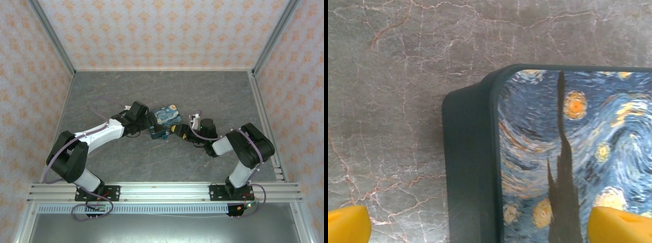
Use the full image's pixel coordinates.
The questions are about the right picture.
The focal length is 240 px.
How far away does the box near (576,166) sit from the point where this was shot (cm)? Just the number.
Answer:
10.6
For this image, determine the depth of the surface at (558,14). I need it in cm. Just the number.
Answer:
19.9
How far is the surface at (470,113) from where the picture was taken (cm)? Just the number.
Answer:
10.7
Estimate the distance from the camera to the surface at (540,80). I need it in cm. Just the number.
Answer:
9.7
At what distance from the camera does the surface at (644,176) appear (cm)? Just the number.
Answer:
12.8
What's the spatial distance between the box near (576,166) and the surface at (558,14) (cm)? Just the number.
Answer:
14.1
